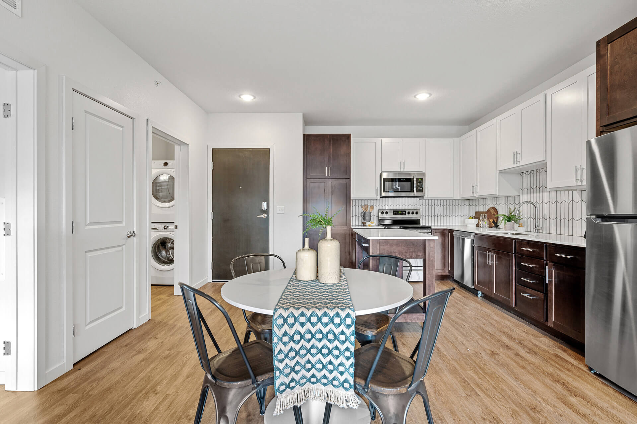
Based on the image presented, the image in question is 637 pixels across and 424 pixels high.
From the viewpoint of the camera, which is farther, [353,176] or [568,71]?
[353,176]

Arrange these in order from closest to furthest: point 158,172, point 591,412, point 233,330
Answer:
point 233,330 < point 591,412 < point 158,172

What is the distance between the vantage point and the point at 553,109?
300 cm

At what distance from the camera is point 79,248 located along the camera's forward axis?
2.19m

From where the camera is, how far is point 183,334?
2717 millimetres

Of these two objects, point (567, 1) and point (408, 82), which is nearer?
point (567, 1)

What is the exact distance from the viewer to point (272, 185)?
4551 mm

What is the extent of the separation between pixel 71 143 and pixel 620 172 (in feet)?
11.8

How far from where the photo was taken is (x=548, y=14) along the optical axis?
2264mm

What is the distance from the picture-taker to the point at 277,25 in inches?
94.8

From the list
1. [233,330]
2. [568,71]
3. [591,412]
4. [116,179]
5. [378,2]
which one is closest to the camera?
[233,330]

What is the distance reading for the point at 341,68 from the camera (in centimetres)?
313

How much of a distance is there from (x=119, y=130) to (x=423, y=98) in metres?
3.50

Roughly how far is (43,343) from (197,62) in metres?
2.64

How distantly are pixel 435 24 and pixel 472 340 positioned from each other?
8.65ft

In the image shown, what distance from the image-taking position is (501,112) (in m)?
4.42

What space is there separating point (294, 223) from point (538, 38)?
344 cm

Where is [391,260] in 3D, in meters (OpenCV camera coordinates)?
(0.61, 0.40, 2.49)

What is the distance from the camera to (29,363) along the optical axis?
184cm

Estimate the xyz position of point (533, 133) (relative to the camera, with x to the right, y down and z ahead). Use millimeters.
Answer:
(2381, -870, 3312)

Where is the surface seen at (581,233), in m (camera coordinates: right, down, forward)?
(2.69, 0.22, 3.06)

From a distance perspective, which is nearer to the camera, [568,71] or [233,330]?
[233,330]

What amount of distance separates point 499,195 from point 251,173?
140 inches
